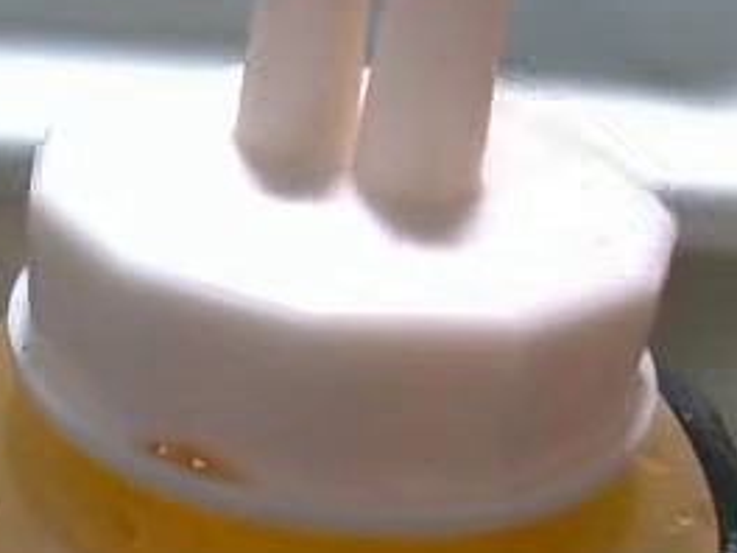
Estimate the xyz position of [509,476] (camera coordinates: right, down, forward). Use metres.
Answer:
(0.007, 0.010, 0.059)

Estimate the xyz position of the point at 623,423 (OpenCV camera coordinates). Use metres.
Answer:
(0.014, 0.008, 0.065)

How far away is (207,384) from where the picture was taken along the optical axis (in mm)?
55

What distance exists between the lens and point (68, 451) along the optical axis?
0.196ft

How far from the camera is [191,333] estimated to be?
54mm

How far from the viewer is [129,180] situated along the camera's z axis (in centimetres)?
6.1

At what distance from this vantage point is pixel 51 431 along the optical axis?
60mm

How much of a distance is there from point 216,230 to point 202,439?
11mm

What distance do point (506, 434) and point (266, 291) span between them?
15mm

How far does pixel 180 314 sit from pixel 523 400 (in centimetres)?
1.8

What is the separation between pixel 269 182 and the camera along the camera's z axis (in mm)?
62

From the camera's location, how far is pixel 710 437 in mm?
74

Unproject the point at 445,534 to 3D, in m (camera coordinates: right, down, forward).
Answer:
(0.004, 0.013, 0.057)

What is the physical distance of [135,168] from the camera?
0.062 m

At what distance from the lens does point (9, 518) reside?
0.194 ft
